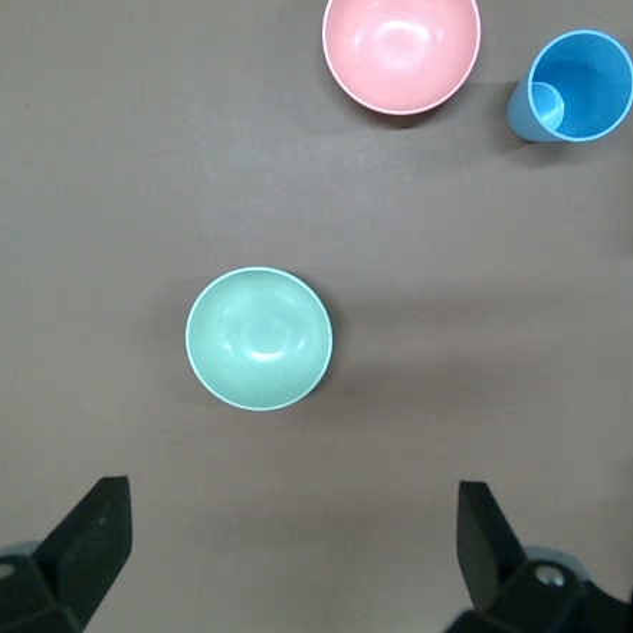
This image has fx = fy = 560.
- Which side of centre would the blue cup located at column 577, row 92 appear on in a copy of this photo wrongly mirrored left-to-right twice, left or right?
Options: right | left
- right
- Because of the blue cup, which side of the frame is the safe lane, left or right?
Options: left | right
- left
